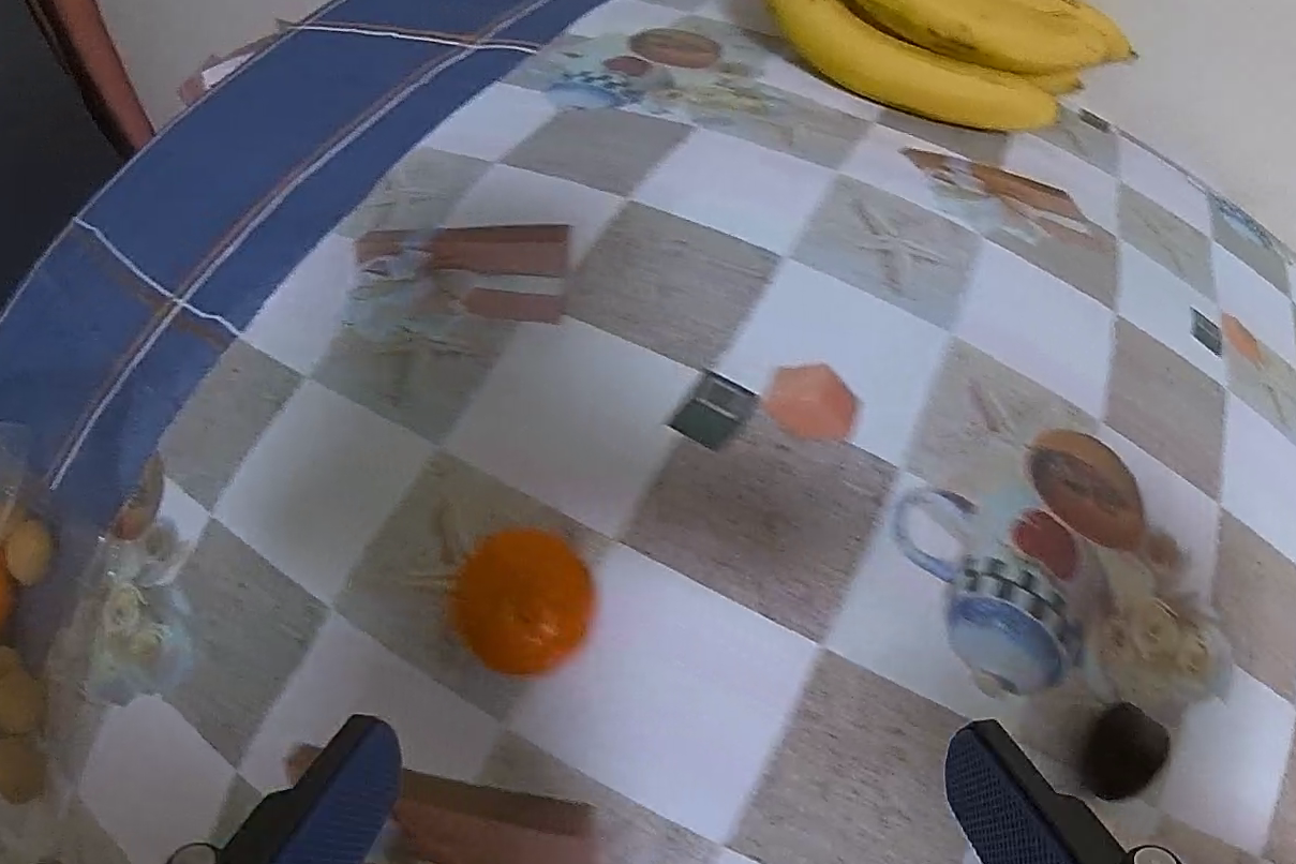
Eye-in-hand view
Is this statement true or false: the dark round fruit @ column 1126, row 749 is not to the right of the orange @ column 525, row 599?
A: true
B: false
B
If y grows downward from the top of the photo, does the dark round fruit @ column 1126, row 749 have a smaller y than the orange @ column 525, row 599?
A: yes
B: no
B
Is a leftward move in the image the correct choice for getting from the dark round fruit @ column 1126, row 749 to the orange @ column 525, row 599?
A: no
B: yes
B
